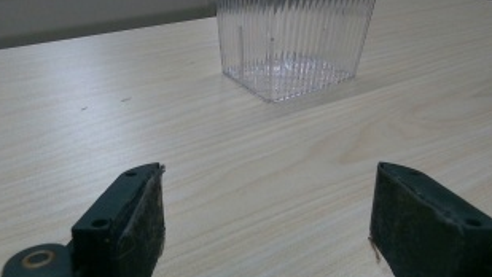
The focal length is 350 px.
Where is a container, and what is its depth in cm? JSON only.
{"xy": [293, 13], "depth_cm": 23.6}
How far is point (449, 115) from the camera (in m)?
0.26
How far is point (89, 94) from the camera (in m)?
0.28
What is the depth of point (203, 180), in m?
0.20
